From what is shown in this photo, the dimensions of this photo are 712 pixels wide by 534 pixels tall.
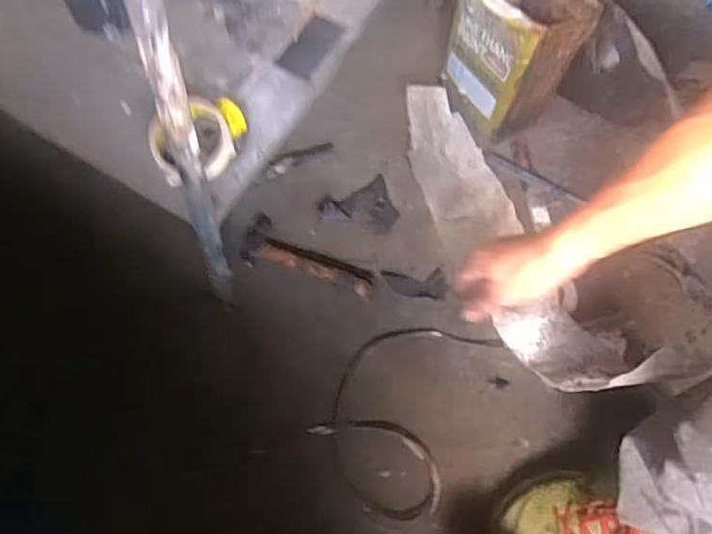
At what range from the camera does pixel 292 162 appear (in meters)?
1.000

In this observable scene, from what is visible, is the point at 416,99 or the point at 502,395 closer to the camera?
the point at 502,395

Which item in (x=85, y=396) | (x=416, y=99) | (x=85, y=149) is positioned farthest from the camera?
(x=416, y=99)

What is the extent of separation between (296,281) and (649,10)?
72.4cm

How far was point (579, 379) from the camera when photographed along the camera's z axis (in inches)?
31.66

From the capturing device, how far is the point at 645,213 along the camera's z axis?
488mm

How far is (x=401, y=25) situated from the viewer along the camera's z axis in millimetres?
1093

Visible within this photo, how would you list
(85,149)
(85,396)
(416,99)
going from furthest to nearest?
1. (416,99)
2. (85,396)
3. (85,149)

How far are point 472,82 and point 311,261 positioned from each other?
1.218ft

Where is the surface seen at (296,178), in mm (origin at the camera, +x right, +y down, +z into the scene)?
(-93, -137, 987)

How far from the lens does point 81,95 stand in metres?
0.717

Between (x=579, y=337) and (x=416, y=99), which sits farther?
(x=416, y=99)

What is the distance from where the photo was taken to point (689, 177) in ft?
1.490

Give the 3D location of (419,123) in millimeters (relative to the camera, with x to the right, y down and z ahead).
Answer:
(98, -226, 1019)

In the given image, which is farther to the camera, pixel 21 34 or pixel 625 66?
pixel 625 66

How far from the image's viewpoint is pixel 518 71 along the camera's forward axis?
91.2cm

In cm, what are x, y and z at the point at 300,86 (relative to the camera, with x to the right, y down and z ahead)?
(-6.8, -21.8, 76.9)

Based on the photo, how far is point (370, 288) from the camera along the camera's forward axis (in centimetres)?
91.2

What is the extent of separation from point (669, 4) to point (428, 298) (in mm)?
635

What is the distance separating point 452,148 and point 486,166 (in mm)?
61

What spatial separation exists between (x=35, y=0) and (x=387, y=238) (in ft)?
1.875

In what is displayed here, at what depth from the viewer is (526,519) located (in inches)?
31.12

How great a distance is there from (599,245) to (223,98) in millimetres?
423
